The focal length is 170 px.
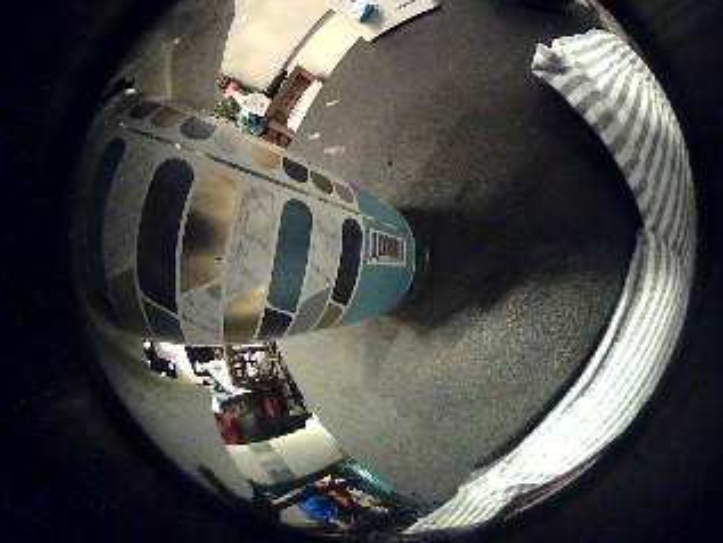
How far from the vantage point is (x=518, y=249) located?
0.190ft

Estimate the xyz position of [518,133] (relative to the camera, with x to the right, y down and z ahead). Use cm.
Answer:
(8.4, -6.9, 4.6)

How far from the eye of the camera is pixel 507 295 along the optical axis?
63 millimetres

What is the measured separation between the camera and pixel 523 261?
5.7cm

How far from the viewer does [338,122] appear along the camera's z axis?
6.64 inches

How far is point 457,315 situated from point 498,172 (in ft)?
0.257

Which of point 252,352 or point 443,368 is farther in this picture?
point 252,352

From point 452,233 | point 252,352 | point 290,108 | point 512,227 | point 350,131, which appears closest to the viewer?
point 512,227

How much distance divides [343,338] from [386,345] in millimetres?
45

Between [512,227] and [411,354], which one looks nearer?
[512,227]

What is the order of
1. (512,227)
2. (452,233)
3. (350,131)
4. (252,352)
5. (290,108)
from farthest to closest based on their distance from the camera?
(252,352) > (290,108) > (350,131) > (452,233) > (512,227)

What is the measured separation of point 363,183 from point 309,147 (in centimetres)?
17.8

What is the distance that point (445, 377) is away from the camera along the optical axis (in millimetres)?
84

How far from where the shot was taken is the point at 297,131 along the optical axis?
286 mm

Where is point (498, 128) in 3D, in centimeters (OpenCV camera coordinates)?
(7.6, -7.6, 5.4)

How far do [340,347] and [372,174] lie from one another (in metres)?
0.148

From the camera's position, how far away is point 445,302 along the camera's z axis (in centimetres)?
8.5

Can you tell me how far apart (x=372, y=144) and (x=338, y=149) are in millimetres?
59

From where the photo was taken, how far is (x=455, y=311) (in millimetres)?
81

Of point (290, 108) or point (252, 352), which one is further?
point (252, 352)

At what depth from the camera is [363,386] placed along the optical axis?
12.8 cm

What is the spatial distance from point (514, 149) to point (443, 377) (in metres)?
0.131

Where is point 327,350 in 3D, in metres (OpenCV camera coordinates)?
(-0.033, 0.075, 0.161)
